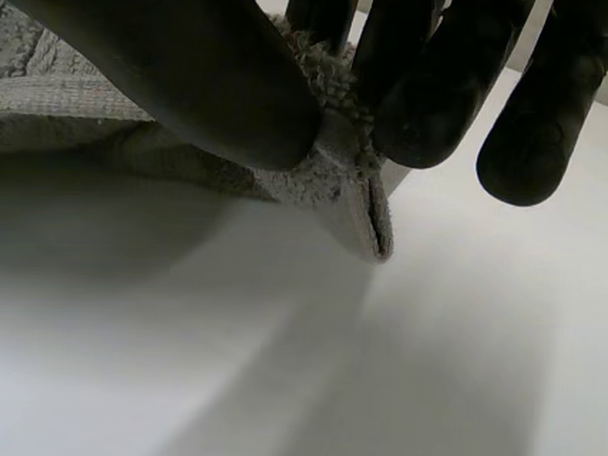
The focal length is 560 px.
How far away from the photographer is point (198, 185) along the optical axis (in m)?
0.266

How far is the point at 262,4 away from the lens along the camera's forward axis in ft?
1.994

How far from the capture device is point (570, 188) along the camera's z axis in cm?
37.2

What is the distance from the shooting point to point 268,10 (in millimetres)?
590
